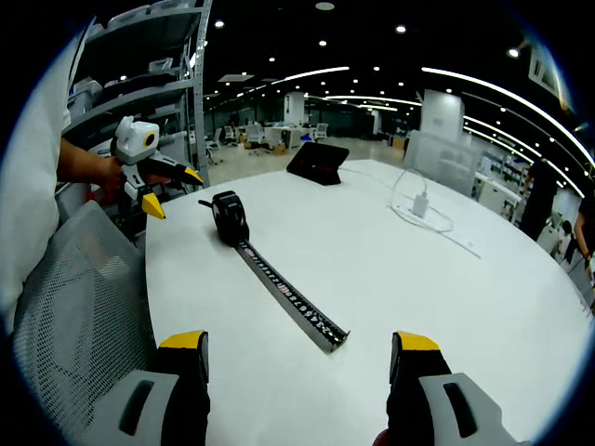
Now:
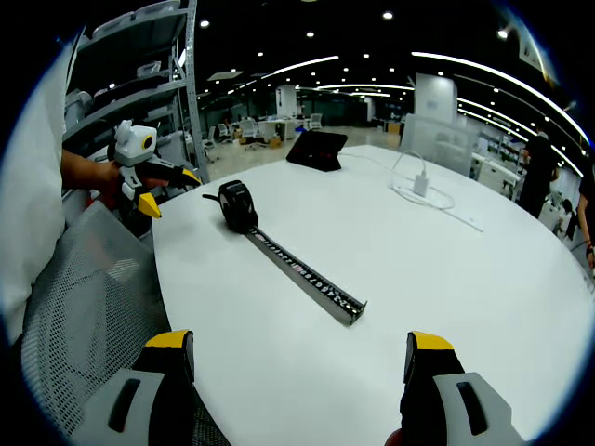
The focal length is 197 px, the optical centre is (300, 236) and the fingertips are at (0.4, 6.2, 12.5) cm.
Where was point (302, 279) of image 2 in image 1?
[287, 301]
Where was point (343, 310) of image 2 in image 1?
[325, 338]
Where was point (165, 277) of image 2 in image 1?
[152, 285]
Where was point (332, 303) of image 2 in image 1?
[314, 329]
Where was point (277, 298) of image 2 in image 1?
[260, 318]
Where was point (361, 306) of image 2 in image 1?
[343, 334]
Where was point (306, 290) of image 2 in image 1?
[290, 313]
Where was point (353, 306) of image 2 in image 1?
[335, 334]
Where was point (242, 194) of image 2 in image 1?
[234, 207]
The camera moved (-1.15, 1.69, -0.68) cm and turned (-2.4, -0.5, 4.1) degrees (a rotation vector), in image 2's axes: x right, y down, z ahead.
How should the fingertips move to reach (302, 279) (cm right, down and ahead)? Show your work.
Same point in image 1: (287, 301)
Lens distortion: too large to triangulate
Depth ≈ 24.1 cm
Right of the camera = (x - centre x) · depth / focal length = (302 - 300) · 24.1 / 197 = 0.2 cm
Down from the camera = (y - centre y) · depth / focal length = (279 - 236) · 24.1 / 197 = 5.3 cm
From the fingertips = (right, down, depth) - fingertips = (0.2, 5.3, 24.1) - (0.4, 6.2, 12.5) = (-0.2, -0.9, 11.6) cm
Between the fingers? no
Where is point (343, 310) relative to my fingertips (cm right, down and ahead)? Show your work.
Same point in image 1: (325, 338)
Lens distortion: too large to triangulate
Depth ≈ 19.7 cm
Right of the camera ≈ 4.6 cm
Down from the camera ≈ 7.9 cm
From the fingertips = (right, down, depth) - fingertips = (4.6, 7.9, 19.7) - (0.4, 6.2, 12.5) = (4.2, 1.7, 7.2) cm
Between the fingers? no
